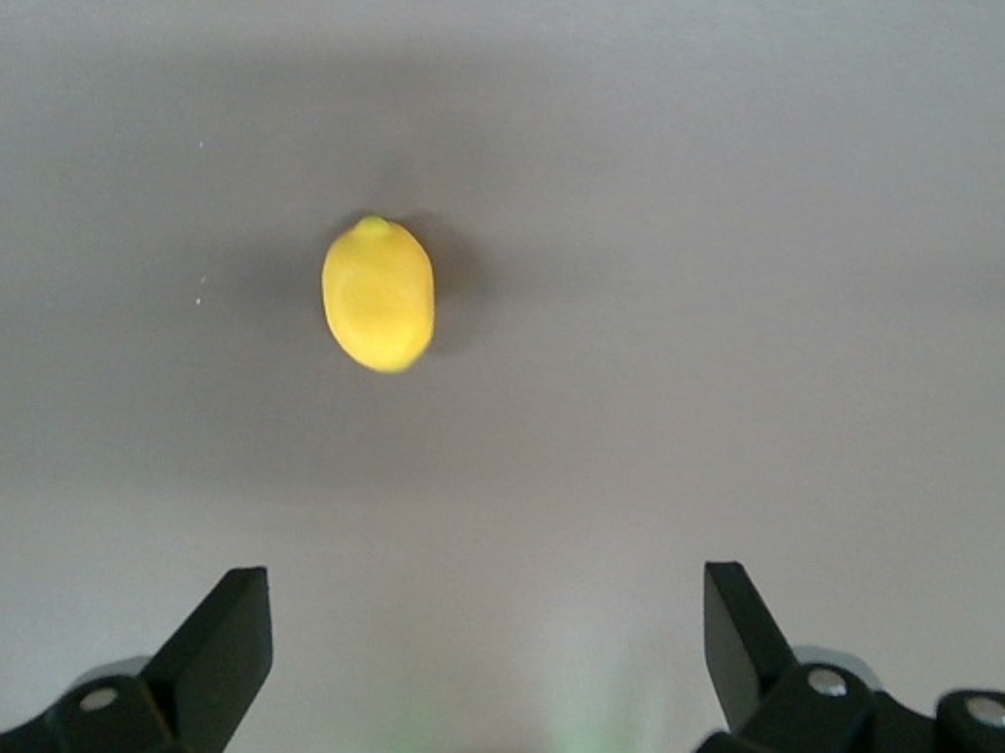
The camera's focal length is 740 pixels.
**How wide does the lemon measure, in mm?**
59

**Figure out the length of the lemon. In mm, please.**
87

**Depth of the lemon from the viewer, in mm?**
399

